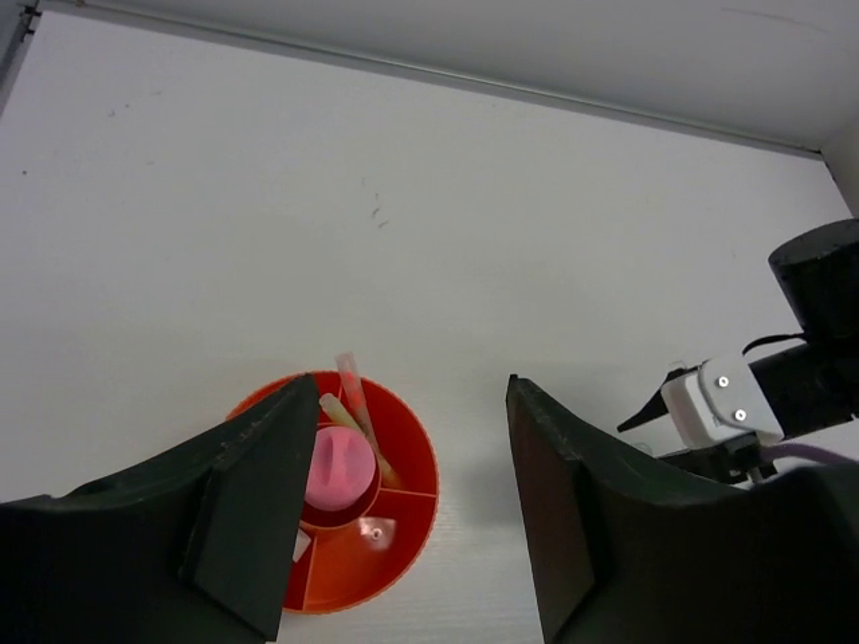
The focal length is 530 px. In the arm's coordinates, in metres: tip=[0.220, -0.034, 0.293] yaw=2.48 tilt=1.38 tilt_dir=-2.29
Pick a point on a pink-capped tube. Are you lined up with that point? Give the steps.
Pink-capped tube: pixel (340, 467)
Spot straight below the gripper: (345, 489)
Error right in the picture ≈ -0.004 m
Error up in the picture ≈ 0.010 m
Picture right, in the arm's axes = (cos(yaw), sin(yaw)) = (cos(2.48), sin(2.48)) = (-0.789, 0.614)
Picture up, in the arm's axes = (-sin(yaw), cos(yaw)) = (-0.614, -0.789)
Move = error right × picture right + error up × picture up = -0.004 × (-0.789, 0.614) + 0.010 × (-0.614, -0.789) = (-0.003, -0.010) m
Target = tip + move = (0.220, -0.034) + (-0.003, -0.010) = (0.217, -0.044) m
Length of the move = √((-0.003)² + (-0.010)²) = 0.010 m
Lined up (within 0.02 m)? 0.010 < 0.02, so yes
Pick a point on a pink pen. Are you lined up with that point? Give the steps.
Pink pen: pixel (350, 385)
Spot straight below the gripper: (345, 489)
Error right in the picture ≈ 0.005 m
Error up in the picture ≈ 0.078 m
Picture right, in the arm's axes = (cos(yaw), sin(yaw)) = (cos(2.48), sin(2.48)) = (-0.789, 0.614)
Picture up, in the arm's axes = (-sin(yaw), cos(yaw)) = (-0.614, -0.789)
Move = error right × picture right + error up × picture up = 0.005 × (-0.789, 0.614) + 0.078 × (-0.614, -0.789) = (-0.052, -0.058) m
Target = tip + move = (0.220, -0.034) + (-0.052, -0.058) = (0.168, -0.092) m
Length of the move = √((-0.052)² + (-0.058)²) = 0.078 m
Lined up (within 0.02 m)? 0.078 ≥ 0.02, so no
